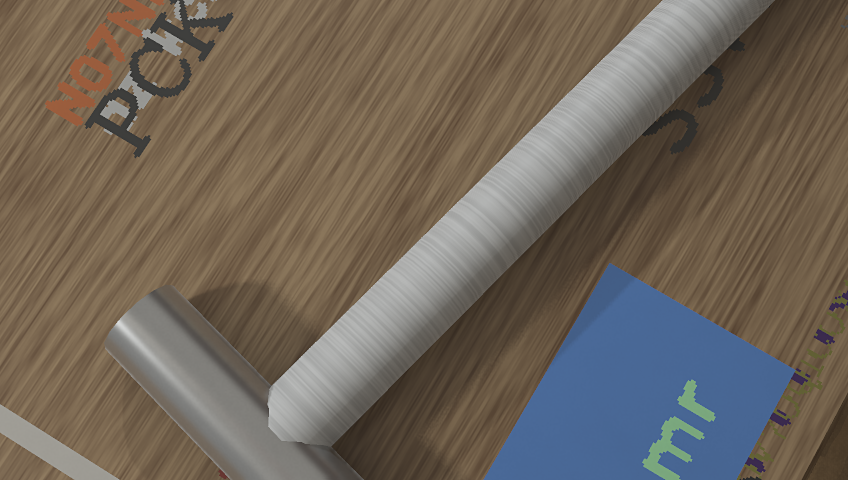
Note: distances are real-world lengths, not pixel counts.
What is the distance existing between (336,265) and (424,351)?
0.138 feet

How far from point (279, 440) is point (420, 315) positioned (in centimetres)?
5.3

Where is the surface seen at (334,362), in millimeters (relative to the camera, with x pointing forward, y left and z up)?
(365, 25, -35)

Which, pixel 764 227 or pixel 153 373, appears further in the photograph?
pixel 764 227

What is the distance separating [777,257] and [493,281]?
0.090m

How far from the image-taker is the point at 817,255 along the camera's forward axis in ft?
1.299

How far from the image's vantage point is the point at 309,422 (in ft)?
1.187

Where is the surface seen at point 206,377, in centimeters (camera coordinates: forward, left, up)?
(36.3, 6.1, -3.9)

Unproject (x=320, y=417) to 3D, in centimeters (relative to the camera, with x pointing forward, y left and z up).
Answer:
(36.3, 2.9, -5.0)

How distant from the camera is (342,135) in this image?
15.96 inches

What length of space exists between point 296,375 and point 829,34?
0.201 meters

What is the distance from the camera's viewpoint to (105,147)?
40.5 cm

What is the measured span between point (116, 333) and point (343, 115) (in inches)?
3.90

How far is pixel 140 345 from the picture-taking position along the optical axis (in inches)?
14.40

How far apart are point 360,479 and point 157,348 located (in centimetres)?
6.9

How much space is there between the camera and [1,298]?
0.395 meters

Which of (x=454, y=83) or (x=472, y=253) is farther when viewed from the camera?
(x=454, y=83)

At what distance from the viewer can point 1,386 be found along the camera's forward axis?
1.277 ft

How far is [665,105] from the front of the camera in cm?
38.9

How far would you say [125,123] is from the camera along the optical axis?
40.7 centimetres
